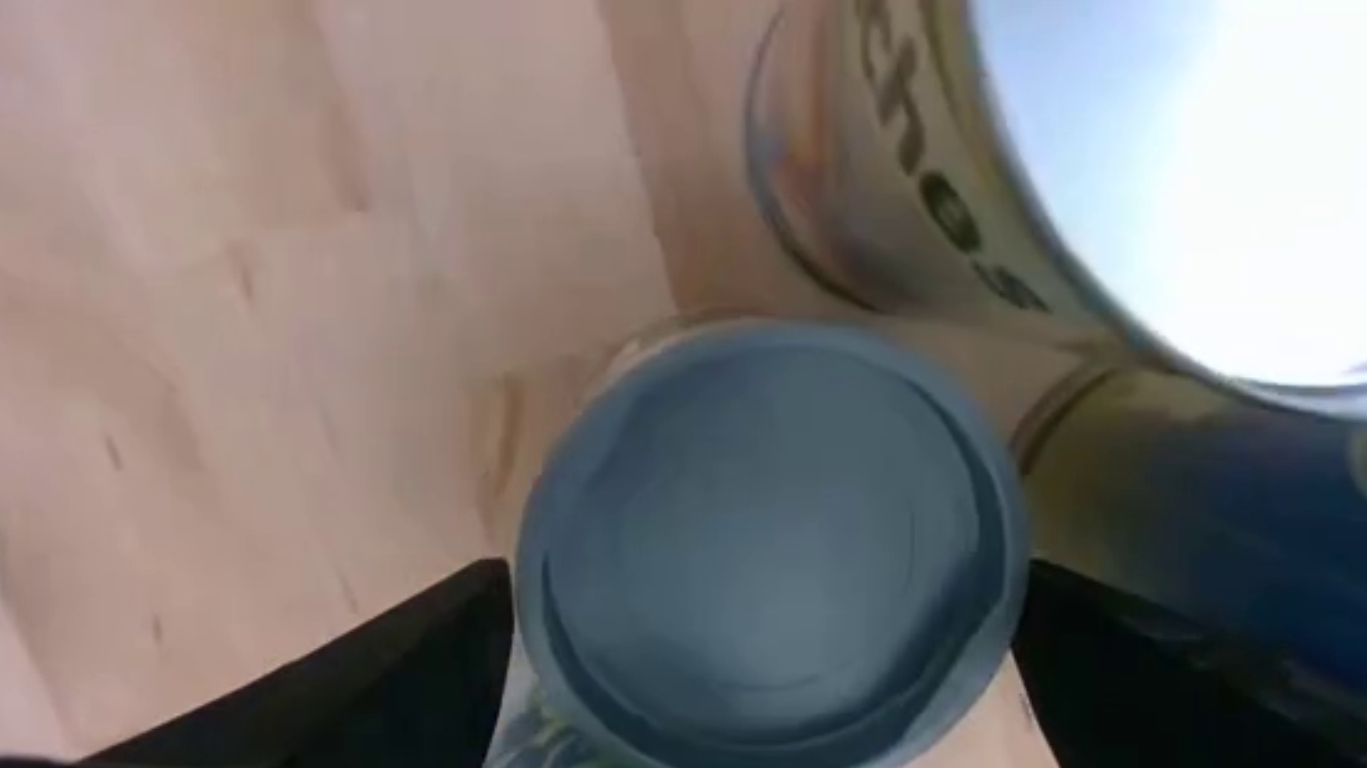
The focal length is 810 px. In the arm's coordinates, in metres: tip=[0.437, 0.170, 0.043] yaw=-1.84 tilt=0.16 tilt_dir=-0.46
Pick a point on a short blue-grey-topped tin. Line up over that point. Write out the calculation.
Short blue-grey-topped tin: pixel (764, 557)
Spot straight below the gripper: (772, 589)
Gap right in the picture ≈ -0.002 m
Gap up in the picture ≈ 0.007 m
Picture right, in the arm's axes = (cos(yaw), sin(yaw)) = (cos(-1.84), sin(-1.84)) = (-0.266, -0.964)
Picture up, in the arm's axes = (-sin(yaw), cos(yaw)) = (0.964, -0.266)
Move = gap right · picture right + gap up · picture up = -0.002 · (-0.266, -0.964) + 0.007 · (0.964, -0.266) = (0.007, 0.000) m
Goal = tip + move = (0.437, 0.170) + (0.007, 0.000) = (0.444, 0.170) m
Length of the move = √(0.007² + 0.000²) = 0.007 m
Lined up already (within 0.02 m)? 0.007 < 0.02, so yes
